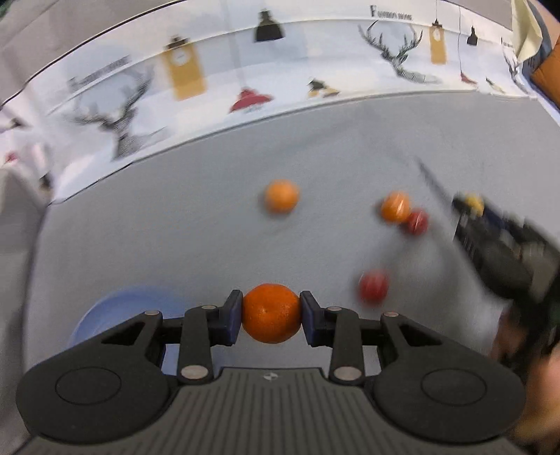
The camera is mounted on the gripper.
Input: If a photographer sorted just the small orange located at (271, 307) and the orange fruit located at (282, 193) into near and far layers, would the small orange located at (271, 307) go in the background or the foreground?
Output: the foreground
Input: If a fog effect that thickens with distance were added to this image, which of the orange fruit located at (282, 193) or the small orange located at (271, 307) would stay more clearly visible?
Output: the small orange
